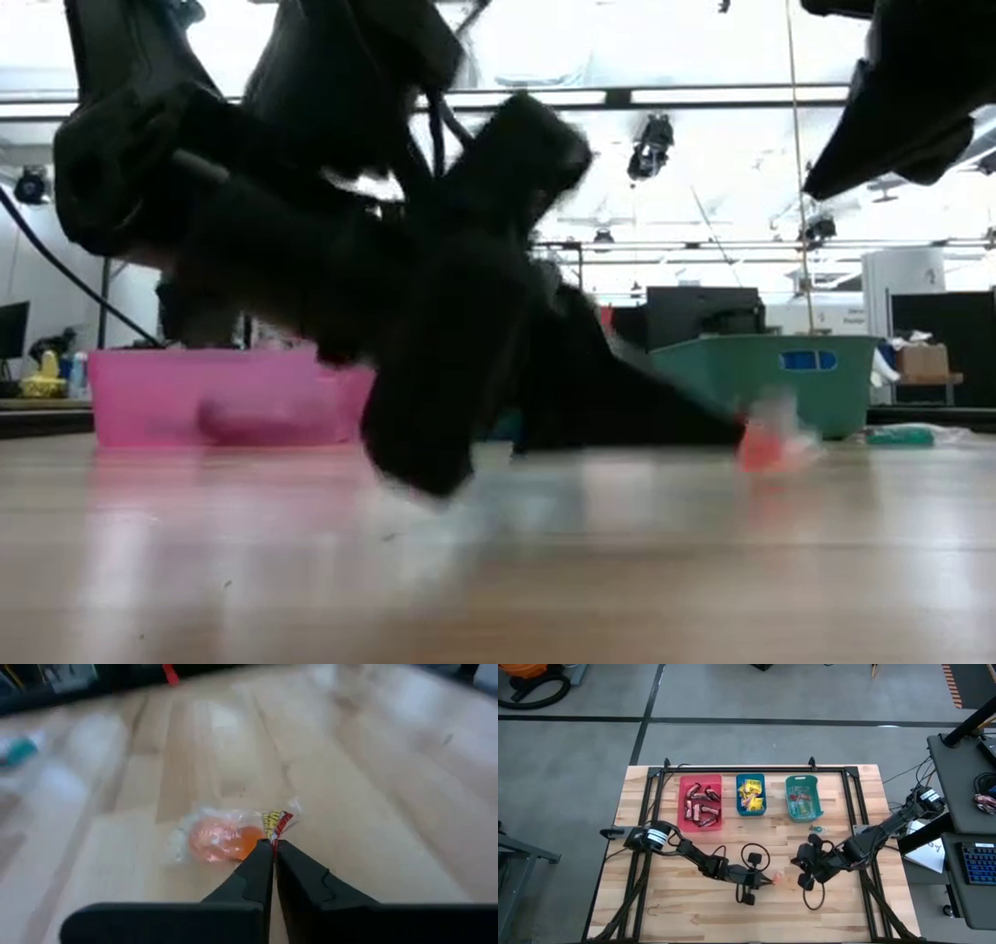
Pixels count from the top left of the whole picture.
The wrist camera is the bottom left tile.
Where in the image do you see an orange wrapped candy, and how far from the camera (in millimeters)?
(226, 836), 134 millimeters

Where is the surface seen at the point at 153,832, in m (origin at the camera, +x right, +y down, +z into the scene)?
(-0.058, 0.016, 0.149)

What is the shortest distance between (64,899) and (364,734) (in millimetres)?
217

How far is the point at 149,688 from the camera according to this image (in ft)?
1.200

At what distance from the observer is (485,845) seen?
0.369 ft

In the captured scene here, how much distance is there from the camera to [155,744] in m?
0.232

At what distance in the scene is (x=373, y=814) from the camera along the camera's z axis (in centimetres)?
13.4

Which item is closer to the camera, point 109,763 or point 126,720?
point 109,763

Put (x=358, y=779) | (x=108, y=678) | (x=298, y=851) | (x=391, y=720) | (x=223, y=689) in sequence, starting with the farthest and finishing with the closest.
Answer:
(x=108, y=678) > (x=223, y=689) > (x=391, y=720) > (x=358, y=779) > (x=298, y=851)

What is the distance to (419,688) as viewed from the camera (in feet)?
0.786

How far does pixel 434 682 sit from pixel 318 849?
236 mm

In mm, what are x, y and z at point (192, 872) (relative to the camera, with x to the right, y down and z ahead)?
(-29, 33, 125)

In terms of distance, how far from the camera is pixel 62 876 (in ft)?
0.441

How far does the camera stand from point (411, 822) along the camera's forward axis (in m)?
0.127

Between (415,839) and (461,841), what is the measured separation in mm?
20

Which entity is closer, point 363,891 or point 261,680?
point 363,891

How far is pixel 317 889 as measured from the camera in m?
0.065

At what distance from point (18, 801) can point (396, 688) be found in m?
0.347
